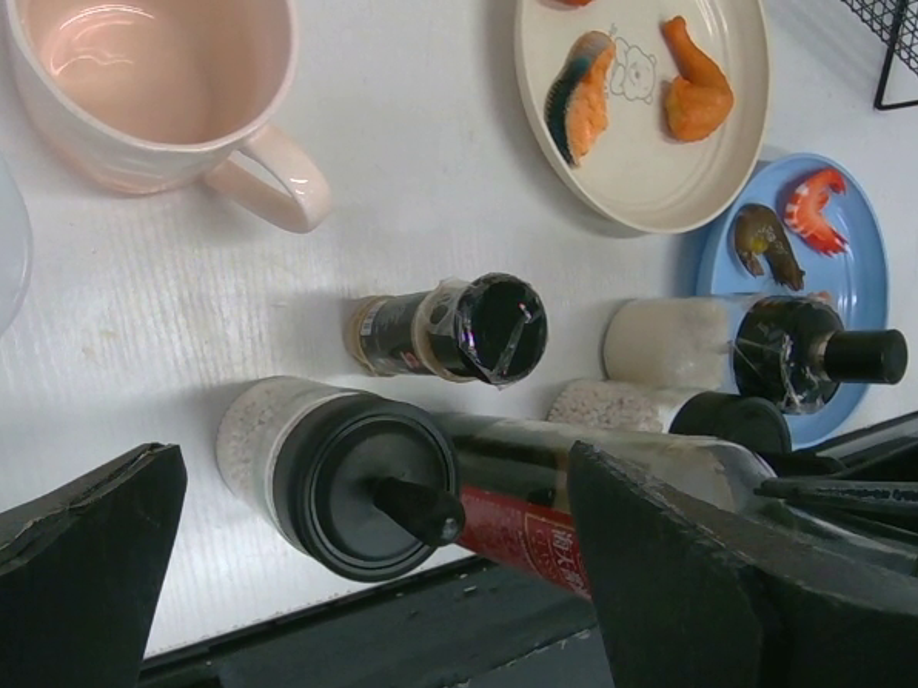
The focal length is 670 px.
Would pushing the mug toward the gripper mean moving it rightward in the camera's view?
yes
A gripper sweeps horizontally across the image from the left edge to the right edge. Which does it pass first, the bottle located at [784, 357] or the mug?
the mug
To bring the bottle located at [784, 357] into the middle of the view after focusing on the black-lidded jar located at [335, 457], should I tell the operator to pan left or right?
right
